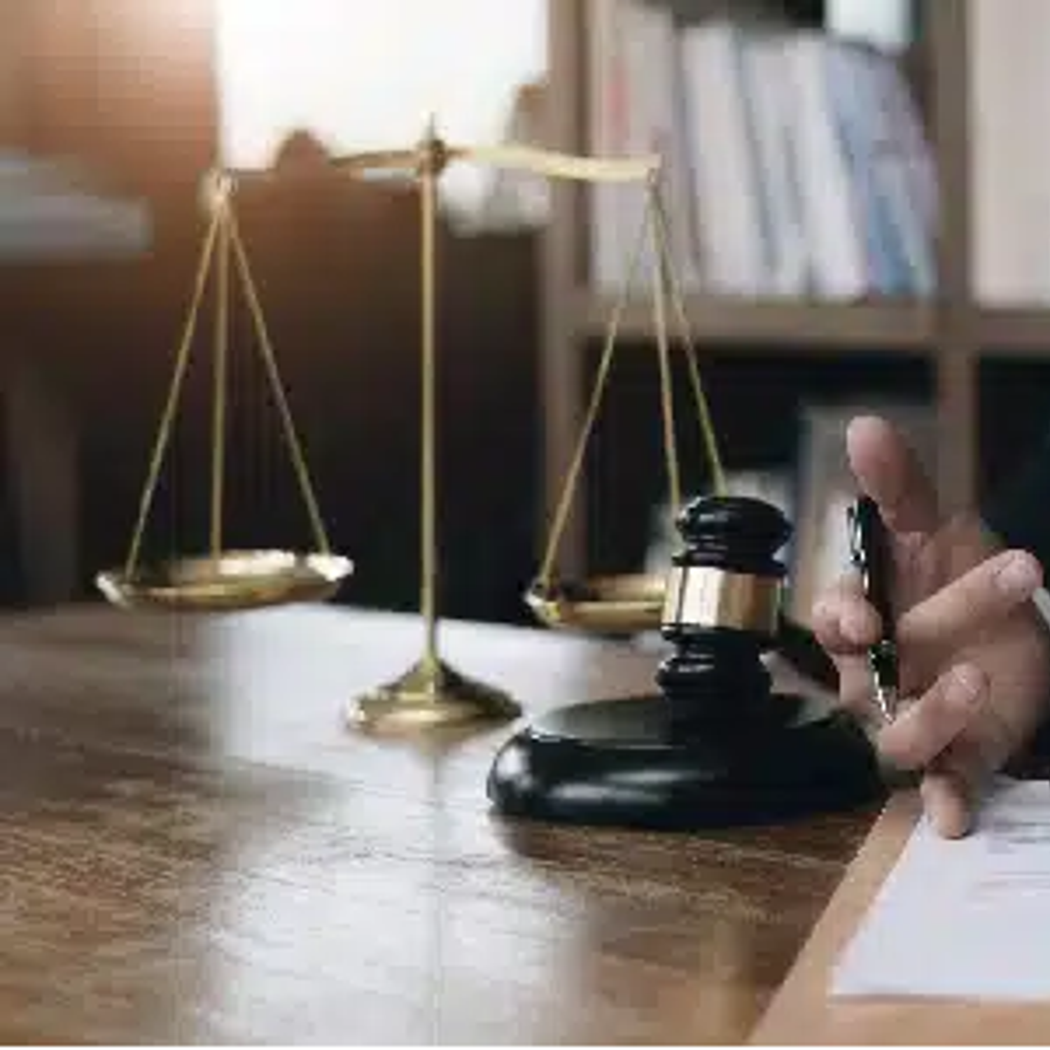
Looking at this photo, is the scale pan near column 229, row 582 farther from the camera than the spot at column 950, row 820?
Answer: Yes.
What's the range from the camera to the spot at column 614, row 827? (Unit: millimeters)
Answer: 1090 mm.
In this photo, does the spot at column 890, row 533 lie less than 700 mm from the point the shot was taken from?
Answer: No.
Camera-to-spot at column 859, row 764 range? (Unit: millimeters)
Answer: 1122 mm.
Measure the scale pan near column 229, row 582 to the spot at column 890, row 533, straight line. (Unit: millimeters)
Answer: 248 mm.
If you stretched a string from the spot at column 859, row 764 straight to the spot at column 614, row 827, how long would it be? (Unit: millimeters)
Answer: 81 mm.
